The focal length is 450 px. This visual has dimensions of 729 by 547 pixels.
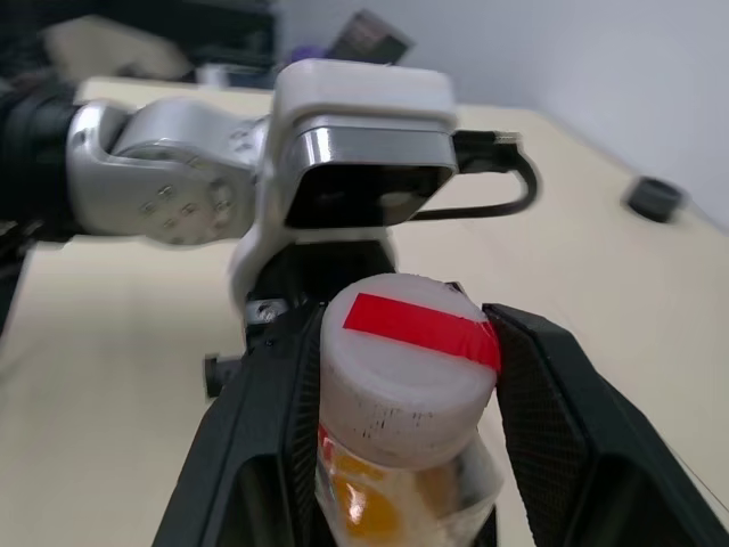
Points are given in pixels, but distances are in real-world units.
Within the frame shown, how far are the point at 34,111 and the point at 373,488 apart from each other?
0.204m

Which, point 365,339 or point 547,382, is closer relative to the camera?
point 547,382

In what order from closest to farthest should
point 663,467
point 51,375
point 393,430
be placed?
point 663,467 < point 393,430 < point 51,375

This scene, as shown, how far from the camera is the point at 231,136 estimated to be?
0.204 m

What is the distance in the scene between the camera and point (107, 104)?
19.7 cm

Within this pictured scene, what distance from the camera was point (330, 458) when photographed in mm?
99

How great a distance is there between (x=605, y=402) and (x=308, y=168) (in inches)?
3.05

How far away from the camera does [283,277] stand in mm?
156

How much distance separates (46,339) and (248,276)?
176 mm

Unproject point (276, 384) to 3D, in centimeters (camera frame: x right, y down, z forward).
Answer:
(-1.3, 1.7, 6.9)

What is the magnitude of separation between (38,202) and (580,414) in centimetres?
22.0

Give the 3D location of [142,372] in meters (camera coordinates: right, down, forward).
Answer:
(-0.126, 0.057, 0.261)

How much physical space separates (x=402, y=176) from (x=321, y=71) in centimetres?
3.2

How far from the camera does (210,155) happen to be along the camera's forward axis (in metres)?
0.189

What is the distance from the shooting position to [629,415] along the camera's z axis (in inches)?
2.53

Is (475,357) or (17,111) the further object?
(17,111)

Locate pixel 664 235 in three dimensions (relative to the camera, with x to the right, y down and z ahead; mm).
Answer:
(380, -49, 549)

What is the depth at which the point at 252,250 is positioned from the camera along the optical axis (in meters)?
0.165

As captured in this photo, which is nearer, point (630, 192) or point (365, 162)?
point (365, 162)

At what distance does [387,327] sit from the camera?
0.302ft

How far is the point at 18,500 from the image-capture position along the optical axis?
7.86 inches

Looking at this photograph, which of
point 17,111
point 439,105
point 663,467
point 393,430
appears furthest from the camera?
point 17,111
